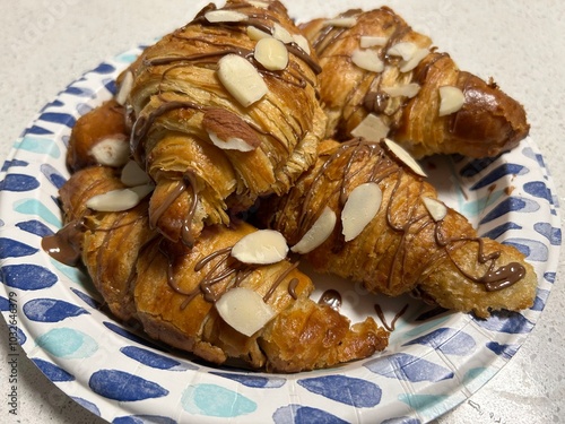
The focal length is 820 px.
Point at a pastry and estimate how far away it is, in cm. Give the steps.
Position in the image: (201, 288)
Edges: (66, 217), (364, 356)
Span in the image = sqrt((364 - 66)**2 + (356 - 217)**2) = 329 px
Actual span ~ 10.0 cm
Distance from the camera = focal length * actual span / span in the image = 820 * 10.0 / 329 = 24.9 cm
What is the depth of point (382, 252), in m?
0.27
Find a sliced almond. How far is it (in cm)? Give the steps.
Position in the image: (119, 199)
Edges: (86, 206), (153, 189)
Span in the image = sqrt((153 - 86)**2 + (206 - 189)**2) = 69 px
Actual span ~ 2.3 cm
Distance from the camera = focal length * actual span / span in the image = 820 * 2.3 / 69 = 27.3 cm
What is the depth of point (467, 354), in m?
0.25
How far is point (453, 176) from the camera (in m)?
0.33
